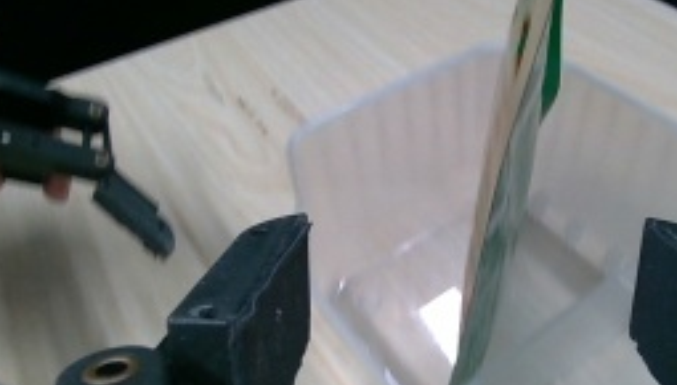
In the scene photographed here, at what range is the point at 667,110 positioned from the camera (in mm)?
354

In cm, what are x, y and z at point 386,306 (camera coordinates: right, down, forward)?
(2.4, 5.6, 28.1)

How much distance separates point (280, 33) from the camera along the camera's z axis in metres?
0.48

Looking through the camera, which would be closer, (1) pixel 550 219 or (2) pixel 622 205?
(2) pixel 622 205

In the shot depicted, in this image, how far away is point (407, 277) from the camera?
0.29 metres

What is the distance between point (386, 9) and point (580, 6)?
6.33 inches

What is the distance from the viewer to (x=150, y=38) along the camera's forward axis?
93.8 cm

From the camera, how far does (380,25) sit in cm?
47.1

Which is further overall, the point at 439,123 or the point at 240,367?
the point at 439,123

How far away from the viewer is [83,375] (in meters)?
0.07

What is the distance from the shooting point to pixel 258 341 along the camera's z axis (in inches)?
2.93

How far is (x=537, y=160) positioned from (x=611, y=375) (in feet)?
0.37

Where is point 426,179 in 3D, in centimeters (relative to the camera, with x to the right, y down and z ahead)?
(4.5, -0.7, 29.2)

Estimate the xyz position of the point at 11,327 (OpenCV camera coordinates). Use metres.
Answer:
(-0.160, 0.068, 0.307)

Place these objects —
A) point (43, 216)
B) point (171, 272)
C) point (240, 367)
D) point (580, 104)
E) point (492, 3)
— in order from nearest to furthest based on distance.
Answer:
point (240, 367), point (580, 104), point (171, 272), point (43, 216), point (492, 3)

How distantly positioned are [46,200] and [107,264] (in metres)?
0.07

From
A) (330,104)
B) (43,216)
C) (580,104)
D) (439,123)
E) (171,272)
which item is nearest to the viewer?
(580,104)

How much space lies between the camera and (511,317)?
26.3 cm

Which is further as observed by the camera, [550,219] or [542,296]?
[550,219]

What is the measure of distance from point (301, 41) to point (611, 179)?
28.7 centimetres

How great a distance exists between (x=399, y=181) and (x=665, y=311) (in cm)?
20.5

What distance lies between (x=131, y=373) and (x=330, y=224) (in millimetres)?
207

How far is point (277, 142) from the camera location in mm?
382
